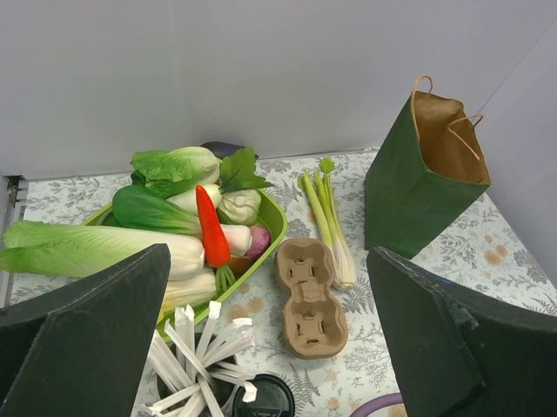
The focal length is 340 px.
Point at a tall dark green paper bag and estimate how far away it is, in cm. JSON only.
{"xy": [426, 175], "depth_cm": 54.5}
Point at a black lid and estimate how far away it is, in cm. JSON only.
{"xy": [273, 401], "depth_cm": 52.2}
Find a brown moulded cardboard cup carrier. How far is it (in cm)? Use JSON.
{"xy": [316, 329], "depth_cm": 60.8}
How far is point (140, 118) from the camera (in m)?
0.690
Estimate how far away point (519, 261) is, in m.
0.803
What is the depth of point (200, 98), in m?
0.688
